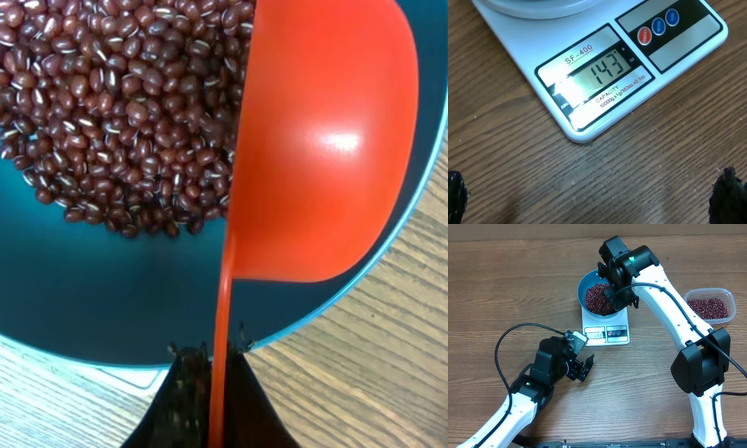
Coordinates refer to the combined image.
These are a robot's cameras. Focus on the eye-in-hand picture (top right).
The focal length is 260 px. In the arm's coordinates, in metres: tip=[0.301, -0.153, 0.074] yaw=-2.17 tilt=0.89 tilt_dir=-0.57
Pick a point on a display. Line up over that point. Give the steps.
Display: at (605, 70)
Spot straight below the gripper: (595, 199)
Offset right in the image: about 0.007 m
Offset up in the image: about 0.084 m
Image right, in the arm's axes = (cos(yaw), sin(yaw)) = (cos(-2.17), sin(-2.17)) = (-0.564, -0.826)
Image up, in the arm's axes = (-sin(yaw), cos(yaw)) = (0.826, -0.564)
Move = offset right * image right + offset up * image up = 0.007 * (-0.564, -0.826) + 0.084 * (0.826, -0.564) = (0.065, -0.053) m
Target = tip + move = (0.301, -0.153) + (0.065, -0.053) = (0.366, -0.206) m
Length of the move = sqrt(0.065^2 + (-0.053)^2) = 0.084 m
Lined up before moving (within 0.02 m)? 0.084 >= 0.02, so no
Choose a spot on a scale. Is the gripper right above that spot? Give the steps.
Scale: at (528, 38)
Spot straight below the gripper: (595, 199)
Offset right in the image: about -0.050 m
Offset up in the image: about 0.110 m
Image right, in the arm's axes = (cos(yaw), sin(yaw)) = (cos(-2.17), sin(-2.17)) = (-0.564, -0.826)
Image up, in the arm's axes = (-sin(yaw), cos(yaw)) = (0.826, -0.564)
Move = offset right * image right + offset up * image up = -0.050 * (-0.564, -0.826) + 0.110 * (0.826, -0.564) = (0.119, -0.021) m
Target = tip + move = (0.301, -0.153) + (0.119, -0.021) = (0.420, -0.174) m
Length of the move = sqrt(0.119^2 + (-0.021)^2) = 0.121 m
Lined up (within 0.02 m)? 0.121 >= 0.02, so no
